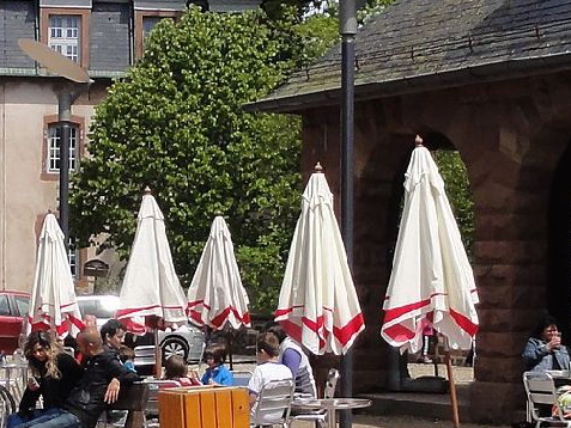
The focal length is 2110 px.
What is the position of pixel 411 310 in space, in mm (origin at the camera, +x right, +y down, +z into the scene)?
(834, 642, 14149)

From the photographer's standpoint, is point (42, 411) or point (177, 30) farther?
point (177, 30)

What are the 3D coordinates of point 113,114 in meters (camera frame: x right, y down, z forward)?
(-3.11, -1.80, 37.95)

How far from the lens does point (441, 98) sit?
19.0 metres

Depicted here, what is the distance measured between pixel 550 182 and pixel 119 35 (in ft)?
86.4

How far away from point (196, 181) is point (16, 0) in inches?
333

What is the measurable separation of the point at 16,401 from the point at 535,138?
18.1 ft

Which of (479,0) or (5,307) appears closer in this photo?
(479,0)

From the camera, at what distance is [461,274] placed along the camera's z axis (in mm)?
14013

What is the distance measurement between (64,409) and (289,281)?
323 centimetres

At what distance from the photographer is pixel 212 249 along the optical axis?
18870mm

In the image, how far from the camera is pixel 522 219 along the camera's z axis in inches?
721

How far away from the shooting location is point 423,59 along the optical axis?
19228 millimetres

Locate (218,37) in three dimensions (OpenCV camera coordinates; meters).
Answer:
(-1.21, -3.17, 37.88)

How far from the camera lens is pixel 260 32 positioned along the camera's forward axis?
38.2 m

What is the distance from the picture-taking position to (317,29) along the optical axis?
37492 millimetres

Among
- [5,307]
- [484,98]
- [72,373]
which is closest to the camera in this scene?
[72,373]

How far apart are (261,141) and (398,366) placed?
1639 centimetres

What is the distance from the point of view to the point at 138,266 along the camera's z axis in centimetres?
1886

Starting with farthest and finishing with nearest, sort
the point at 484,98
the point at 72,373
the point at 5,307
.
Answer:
the point at 5,307
the point at 484,98
the point at 72,373

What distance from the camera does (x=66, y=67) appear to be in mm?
21126

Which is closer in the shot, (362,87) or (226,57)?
(362,87)

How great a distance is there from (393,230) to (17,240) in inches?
921
